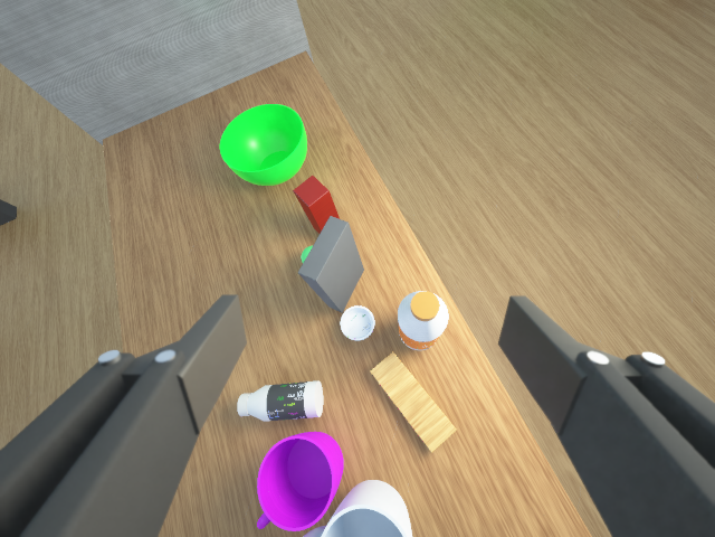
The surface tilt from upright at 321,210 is 0 deg.
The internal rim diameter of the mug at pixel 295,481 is 8.3 cm.
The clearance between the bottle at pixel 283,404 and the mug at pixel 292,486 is 1.7 cm.
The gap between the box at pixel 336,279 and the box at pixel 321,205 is 6.1 cm.
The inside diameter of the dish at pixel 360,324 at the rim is 4.7 cm.
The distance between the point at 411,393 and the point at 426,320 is 15.0 cm.
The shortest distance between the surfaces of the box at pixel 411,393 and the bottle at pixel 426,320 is 2.1 cm.
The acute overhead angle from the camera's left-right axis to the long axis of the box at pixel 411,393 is 52 deg.
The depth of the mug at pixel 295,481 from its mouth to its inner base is 7.6 cm.
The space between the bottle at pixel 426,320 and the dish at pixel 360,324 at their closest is 3.6 cm.
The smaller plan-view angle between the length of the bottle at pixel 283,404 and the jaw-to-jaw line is 5 deg.
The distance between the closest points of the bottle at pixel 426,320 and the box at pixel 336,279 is 8.9 cm.
